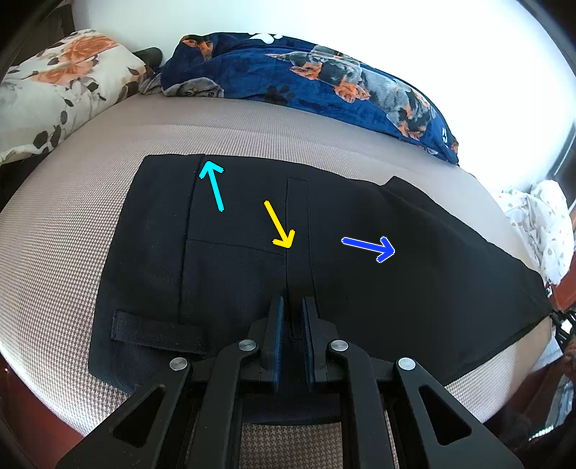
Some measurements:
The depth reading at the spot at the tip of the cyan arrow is 14.1 centimetres.
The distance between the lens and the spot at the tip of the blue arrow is 16.6 centimetres.
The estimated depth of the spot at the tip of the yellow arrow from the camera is 14.0 centimetres.
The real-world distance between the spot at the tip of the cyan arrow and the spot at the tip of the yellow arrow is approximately 8.0 centimetres.
